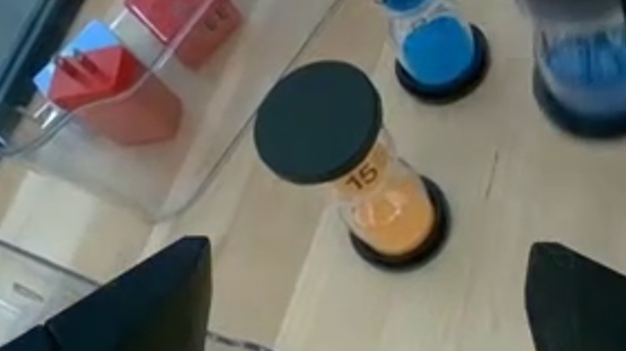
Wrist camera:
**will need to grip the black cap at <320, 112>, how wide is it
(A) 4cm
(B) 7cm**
A

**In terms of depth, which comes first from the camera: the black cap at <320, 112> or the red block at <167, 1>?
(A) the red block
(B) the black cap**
B

